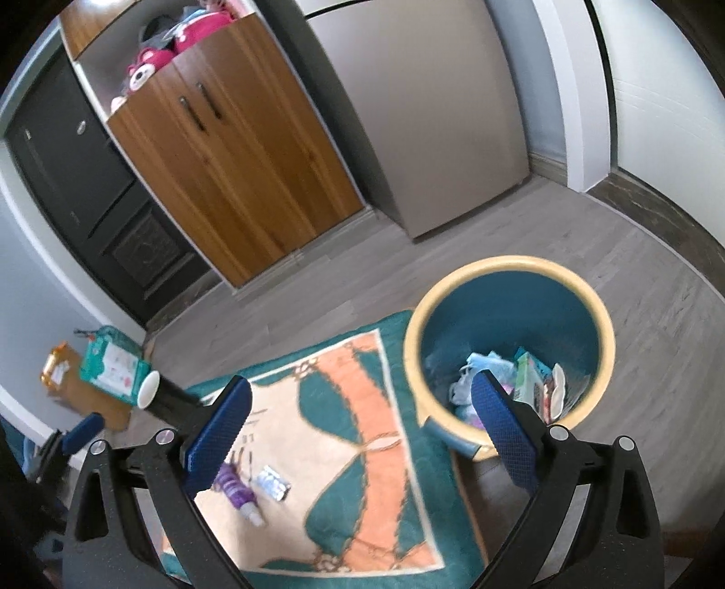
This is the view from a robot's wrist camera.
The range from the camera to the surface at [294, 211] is 92 centimetres.
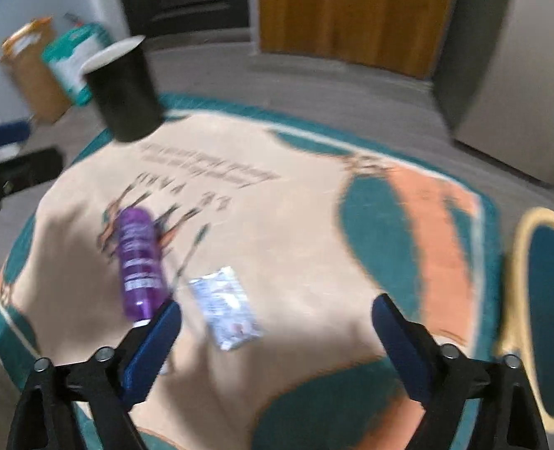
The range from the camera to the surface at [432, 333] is 15 centimetres.
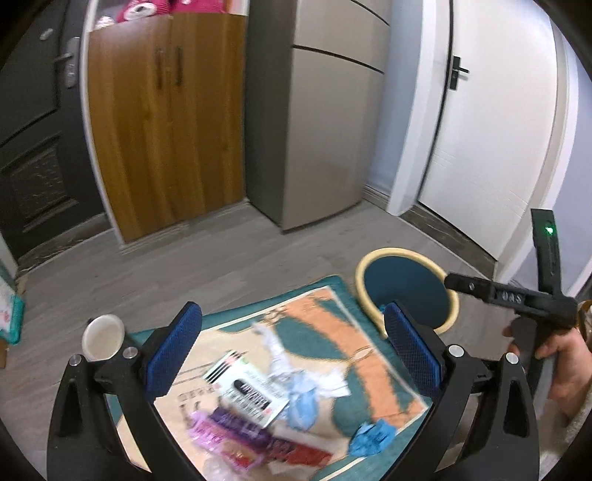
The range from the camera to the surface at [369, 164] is 111 centimetres.
